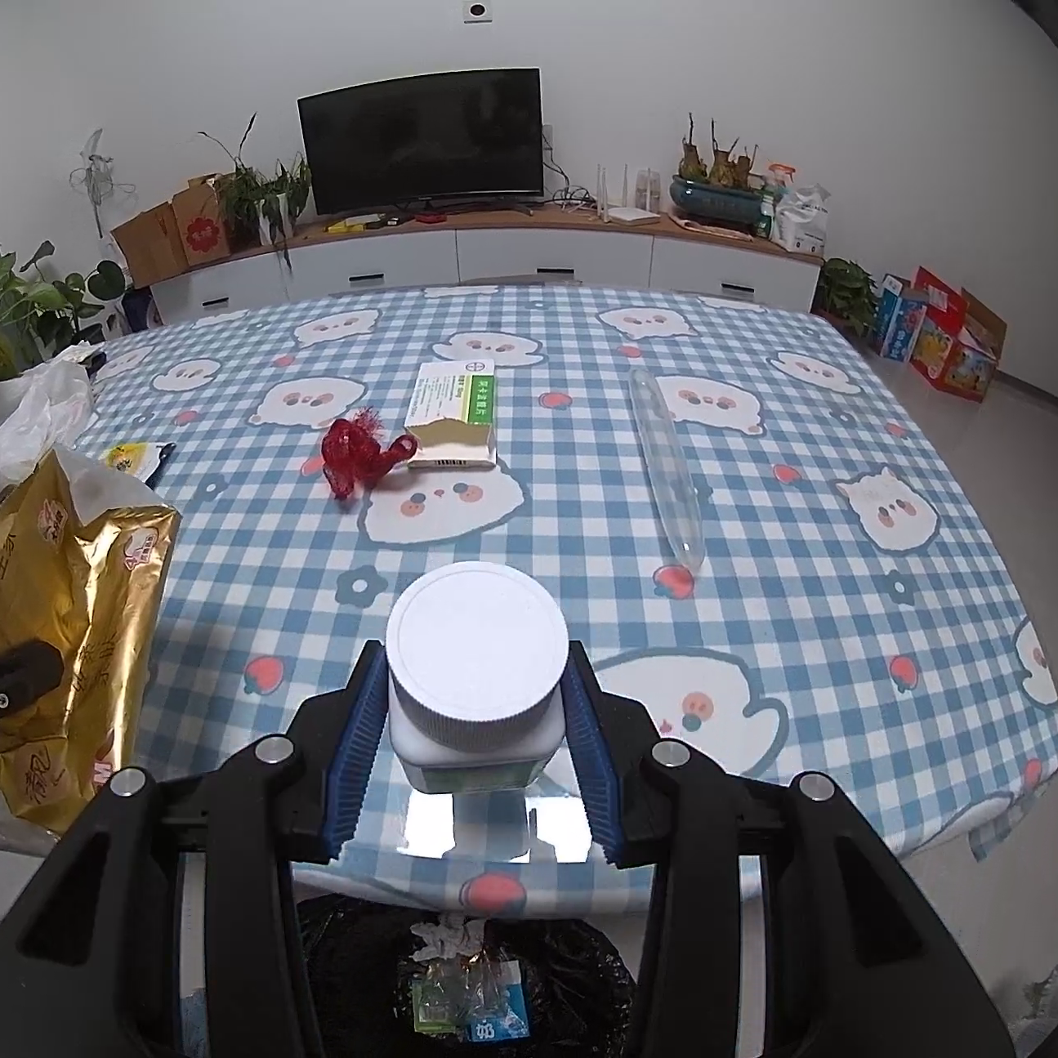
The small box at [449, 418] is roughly 6.0 centimetres across.
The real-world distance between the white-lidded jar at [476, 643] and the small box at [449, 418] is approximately 25.9 centimetres.
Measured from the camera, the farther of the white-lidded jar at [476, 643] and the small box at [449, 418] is the small box.
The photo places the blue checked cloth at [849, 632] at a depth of 22.8 centimetres.
